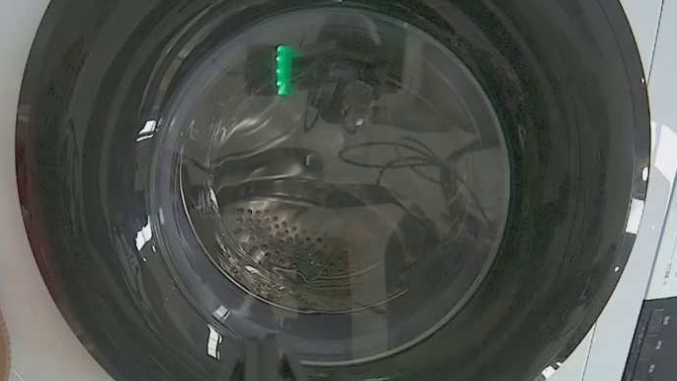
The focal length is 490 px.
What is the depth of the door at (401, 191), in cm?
35.2
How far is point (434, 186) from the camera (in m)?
0.380
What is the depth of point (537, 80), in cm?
31.2
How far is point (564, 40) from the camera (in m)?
0.294
